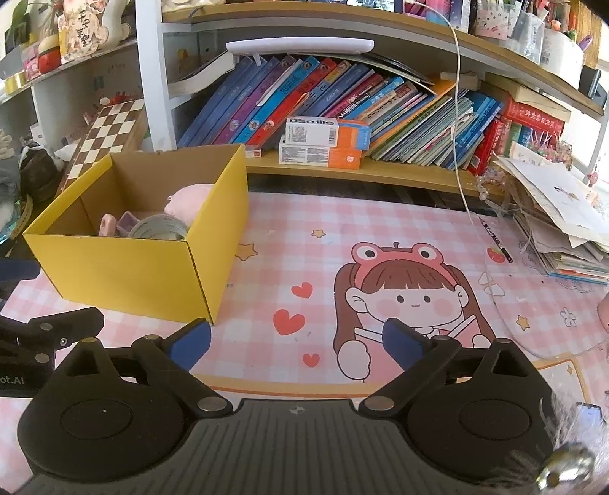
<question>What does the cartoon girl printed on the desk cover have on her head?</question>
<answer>She wears a pinkish-red headband with two round frog-like eyes on it.</answer>
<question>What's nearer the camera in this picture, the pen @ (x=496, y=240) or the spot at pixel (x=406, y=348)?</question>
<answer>The spot at pixel (x=406, y=348), by the look of it.</answer>
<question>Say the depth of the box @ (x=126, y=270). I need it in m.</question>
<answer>That's 0.238 m.</answer>
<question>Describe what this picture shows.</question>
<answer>A black gripper with blue pads faces a desk with a pink checked cover, an open yellow box, a pile of papers and a shelf of books behind.</answer>
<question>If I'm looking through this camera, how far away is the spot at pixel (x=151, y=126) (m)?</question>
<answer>It's 0.415 m away.</answer>
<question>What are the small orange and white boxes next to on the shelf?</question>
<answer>A row of leaning books</answer>
